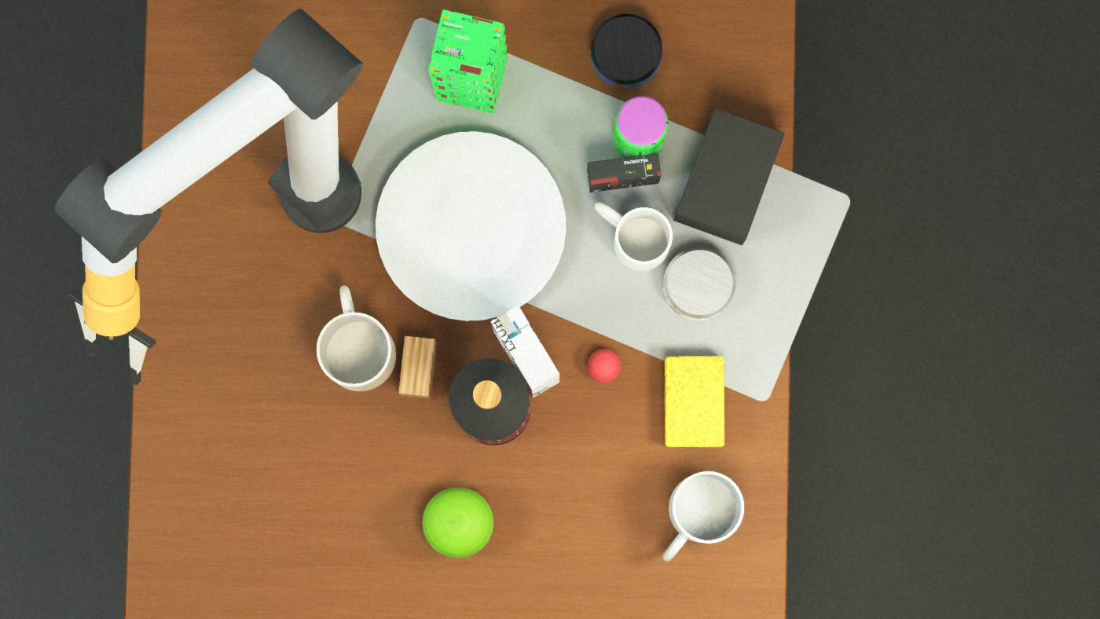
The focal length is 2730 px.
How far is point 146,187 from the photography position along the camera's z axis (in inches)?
106.64

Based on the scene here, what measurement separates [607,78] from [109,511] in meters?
1.280

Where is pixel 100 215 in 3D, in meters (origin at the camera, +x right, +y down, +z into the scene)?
(-0.449, -0.094, 2.730)

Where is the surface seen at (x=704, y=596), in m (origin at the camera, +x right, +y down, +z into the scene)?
(0.182, 0.338, 3.213)

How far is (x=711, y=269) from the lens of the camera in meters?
3.210

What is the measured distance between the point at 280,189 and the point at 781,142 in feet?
1.914

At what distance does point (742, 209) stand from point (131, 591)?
33.34 inches

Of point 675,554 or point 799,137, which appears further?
point 799,137

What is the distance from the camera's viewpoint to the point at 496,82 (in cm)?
317.0

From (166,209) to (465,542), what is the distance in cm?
54.0

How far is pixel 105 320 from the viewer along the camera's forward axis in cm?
285.7

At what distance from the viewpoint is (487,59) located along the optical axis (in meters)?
3.045

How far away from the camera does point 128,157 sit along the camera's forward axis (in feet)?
13.632

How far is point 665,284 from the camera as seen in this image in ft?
10.532

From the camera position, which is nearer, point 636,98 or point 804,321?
point 636,98

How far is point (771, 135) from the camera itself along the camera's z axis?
3.180 m
